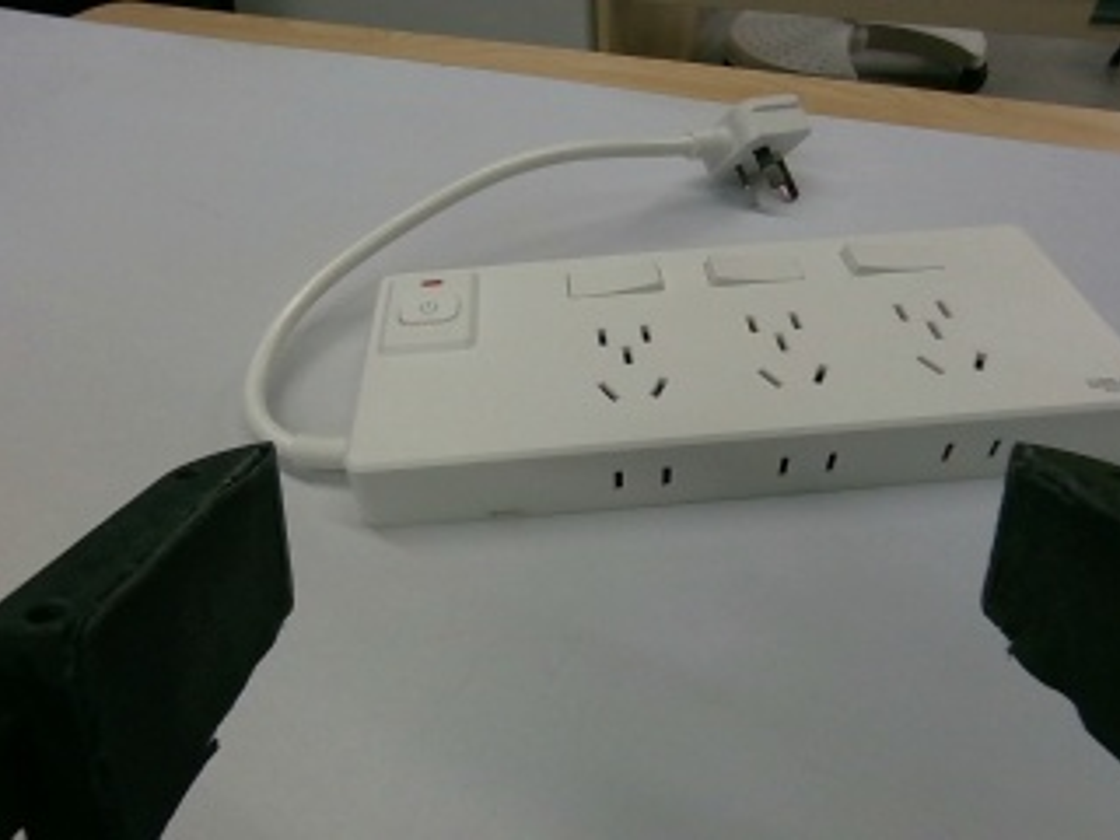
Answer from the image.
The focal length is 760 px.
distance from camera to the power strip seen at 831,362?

20.9 cm

